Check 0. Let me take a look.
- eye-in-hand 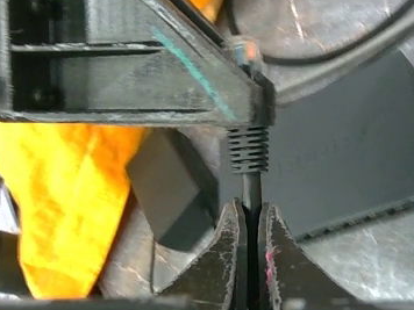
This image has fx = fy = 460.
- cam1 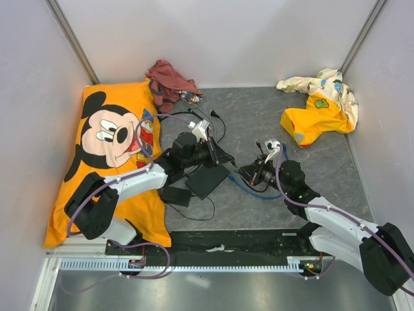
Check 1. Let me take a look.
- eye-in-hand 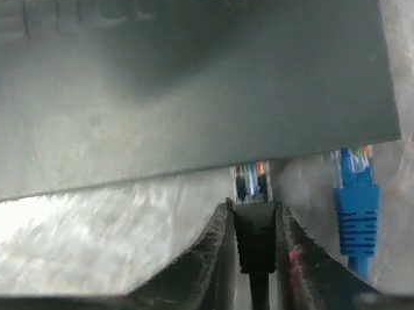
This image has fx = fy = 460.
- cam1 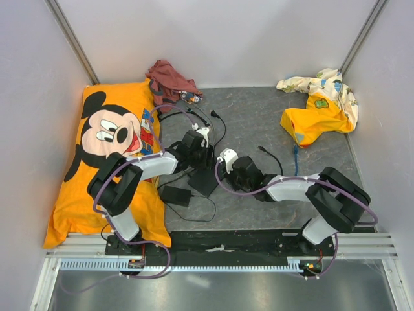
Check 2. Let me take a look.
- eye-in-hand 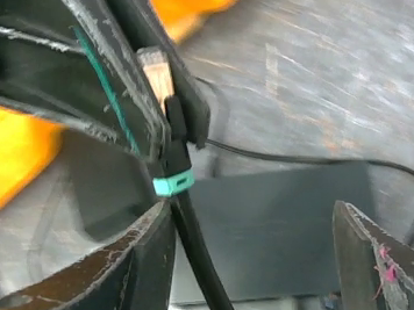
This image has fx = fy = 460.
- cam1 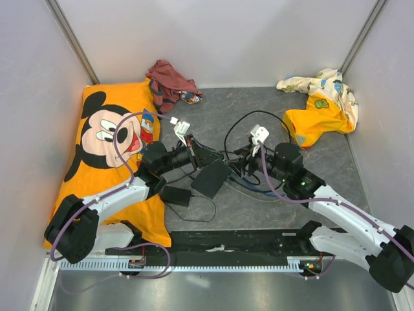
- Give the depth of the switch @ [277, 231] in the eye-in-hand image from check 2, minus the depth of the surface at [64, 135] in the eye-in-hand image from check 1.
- 20.3 centimetres
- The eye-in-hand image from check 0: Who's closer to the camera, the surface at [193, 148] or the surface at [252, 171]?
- the surface at [252, 171]
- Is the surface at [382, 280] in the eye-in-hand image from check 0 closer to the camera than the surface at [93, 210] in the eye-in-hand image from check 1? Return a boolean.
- false
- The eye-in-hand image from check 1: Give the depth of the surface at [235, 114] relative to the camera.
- approx. 13.2 centimetres
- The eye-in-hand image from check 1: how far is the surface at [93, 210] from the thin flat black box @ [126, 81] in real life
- approx. 4.8 centimetres
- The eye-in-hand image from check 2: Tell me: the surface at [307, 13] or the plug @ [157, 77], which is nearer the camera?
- the plug @ [157, 77]
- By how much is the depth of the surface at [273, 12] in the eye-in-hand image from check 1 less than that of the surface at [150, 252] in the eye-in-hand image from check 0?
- 29.1 centimetres
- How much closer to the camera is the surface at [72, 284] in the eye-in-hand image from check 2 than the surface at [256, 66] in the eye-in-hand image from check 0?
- 6.1 centimetres
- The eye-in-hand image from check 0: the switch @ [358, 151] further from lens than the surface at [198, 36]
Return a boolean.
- true
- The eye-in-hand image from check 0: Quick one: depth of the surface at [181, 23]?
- approx. 13.8 centimetres
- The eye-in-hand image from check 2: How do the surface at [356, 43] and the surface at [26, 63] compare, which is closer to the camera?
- the surface at [26, 63]
